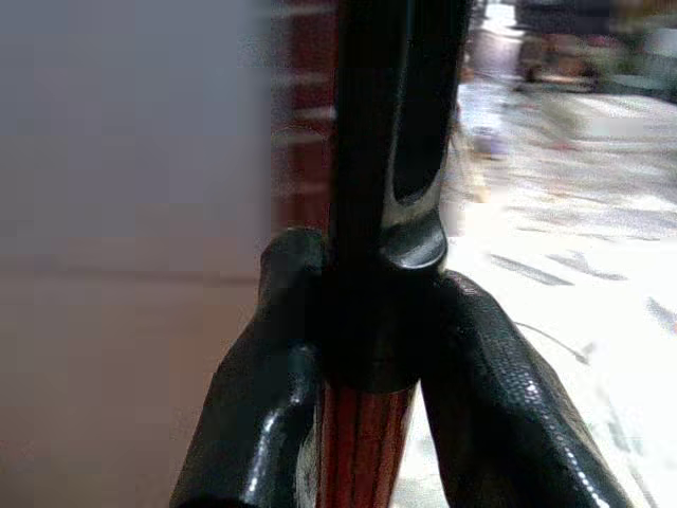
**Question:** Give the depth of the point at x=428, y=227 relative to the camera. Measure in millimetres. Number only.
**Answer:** 70

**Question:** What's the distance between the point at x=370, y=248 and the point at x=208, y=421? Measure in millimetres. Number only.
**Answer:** 34

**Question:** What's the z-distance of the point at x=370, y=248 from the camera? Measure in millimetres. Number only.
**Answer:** 66

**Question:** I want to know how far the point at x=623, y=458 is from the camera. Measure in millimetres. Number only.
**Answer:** 911

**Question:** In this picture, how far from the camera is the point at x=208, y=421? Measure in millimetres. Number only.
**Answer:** 60

